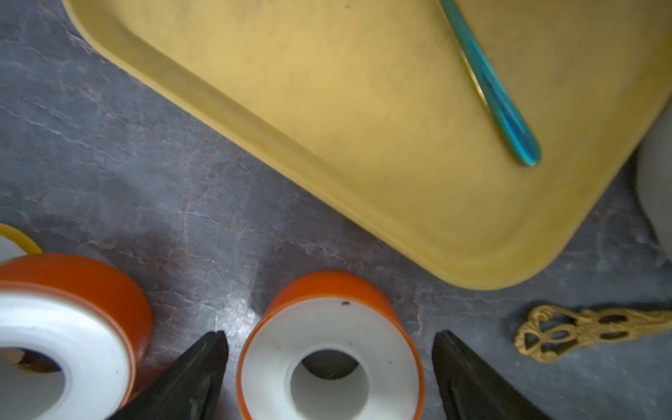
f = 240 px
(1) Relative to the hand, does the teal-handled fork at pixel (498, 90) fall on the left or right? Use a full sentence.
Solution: For alignment with the teal-handled fork at pixel (498, 90), the direction of travel is right.
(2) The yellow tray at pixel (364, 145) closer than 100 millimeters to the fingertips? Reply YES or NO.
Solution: YES.
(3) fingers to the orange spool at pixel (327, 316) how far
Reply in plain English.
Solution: Straight-line range from the fingertips to the orange spool at pixel (327, 316): 14 millimeters.
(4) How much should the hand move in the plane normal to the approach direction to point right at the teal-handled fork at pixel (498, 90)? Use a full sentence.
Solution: To center the teal-handled fork at pixel (498, 90) on the tool axis, the gripper moves 68 millimeters to the right and 85 millimeters up.
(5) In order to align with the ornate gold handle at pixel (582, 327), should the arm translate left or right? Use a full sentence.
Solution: The ornate gold handle at pixel (582, 327) is positioned to the gripper's right.
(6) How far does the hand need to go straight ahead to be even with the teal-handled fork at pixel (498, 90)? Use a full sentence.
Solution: Only counting the approach direction, the teal-handled fork at pixel (498, 90) is forward of the fingertip plane by 44 millimeters.
